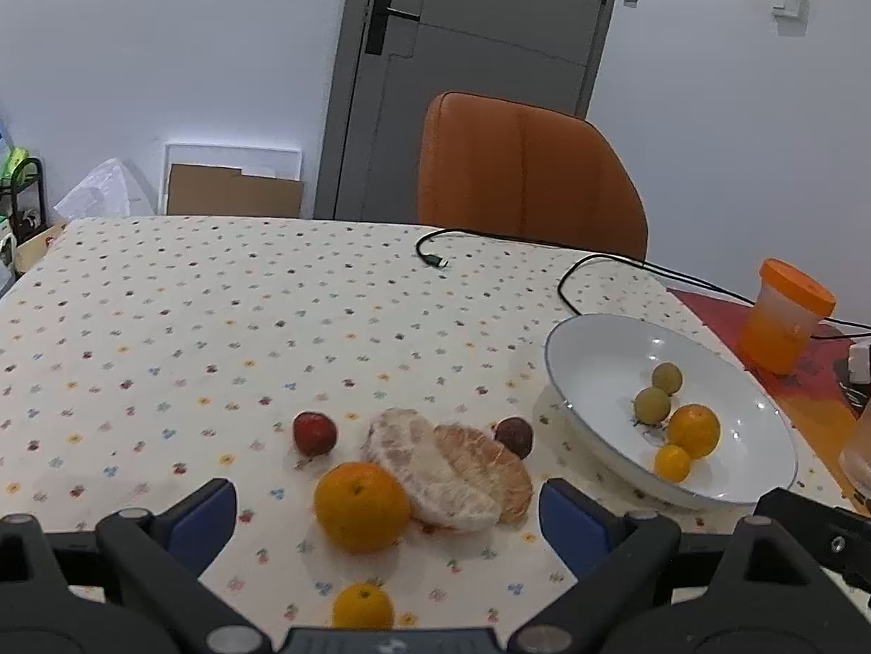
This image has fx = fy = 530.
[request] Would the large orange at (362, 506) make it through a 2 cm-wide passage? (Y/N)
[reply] N
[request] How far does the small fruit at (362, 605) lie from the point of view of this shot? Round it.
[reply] approximately 19 cm
